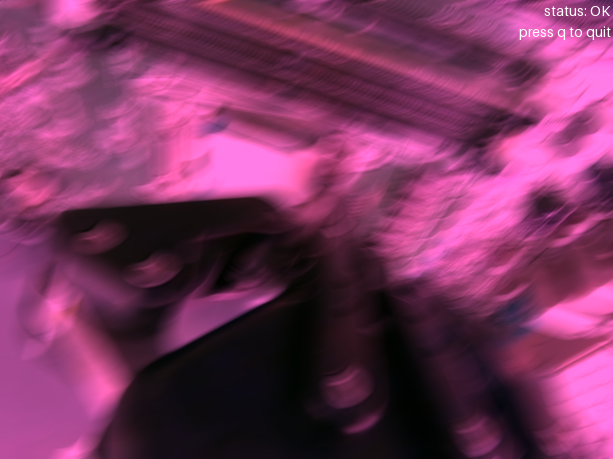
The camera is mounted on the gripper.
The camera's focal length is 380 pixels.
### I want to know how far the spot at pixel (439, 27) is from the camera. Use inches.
4.6 inches

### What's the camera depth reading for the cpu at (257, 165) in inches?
6.2 inches

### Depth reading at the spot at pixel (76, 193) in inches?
8.0 inches

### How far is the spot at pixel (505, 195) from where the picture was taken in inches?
6.2 inches

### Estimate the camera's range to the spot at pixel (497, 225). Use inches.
6.7 inches

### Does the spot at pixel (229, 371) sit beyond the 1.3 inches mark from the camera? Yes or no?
Yes

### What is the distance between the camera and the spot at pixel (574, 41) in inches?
4.5 inches

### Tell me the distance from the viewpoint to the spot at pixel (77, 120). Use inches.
6.6 inches

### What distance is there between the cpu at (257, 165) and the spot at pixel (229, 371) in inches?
4.1 inches

